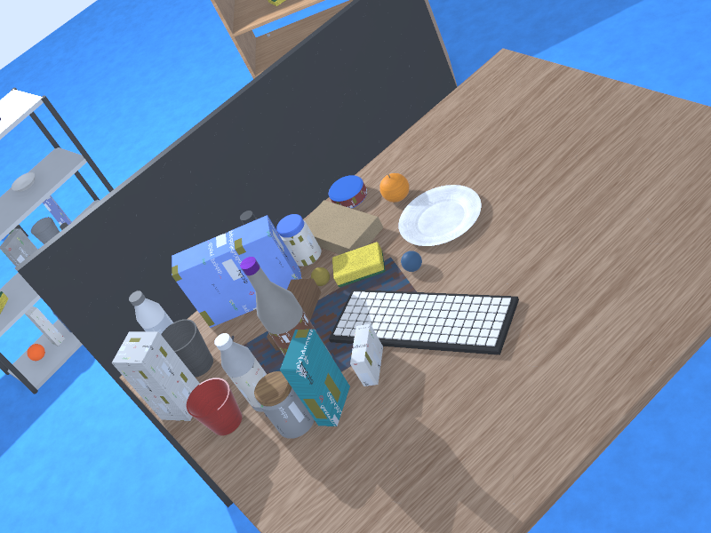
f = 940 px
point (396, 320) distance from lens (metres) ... 1.81
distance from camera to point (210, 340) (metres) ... 2.00
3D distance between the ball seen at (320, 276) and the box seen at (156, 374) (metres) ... 0.40
